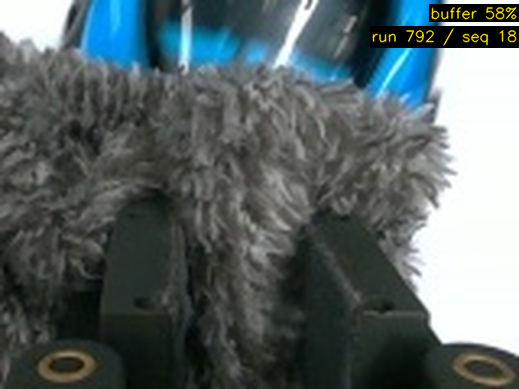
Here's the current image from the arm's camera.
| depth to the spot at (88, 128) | 10 centimetres |
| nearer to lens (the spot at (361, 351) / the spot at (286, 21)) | The spot at (361, 351) |
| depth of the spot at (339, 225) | 9 centimetres |
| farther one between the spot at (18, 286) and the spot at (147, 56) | The spot at (147, 56) |
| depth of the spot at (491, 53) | 16 centimetres |
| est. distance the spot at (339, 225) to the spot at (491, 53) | 9 centimetres |
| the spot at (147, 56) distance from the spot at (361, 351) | 8 centimetres |
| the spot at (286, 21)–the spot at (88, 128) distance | 5 centimetres |
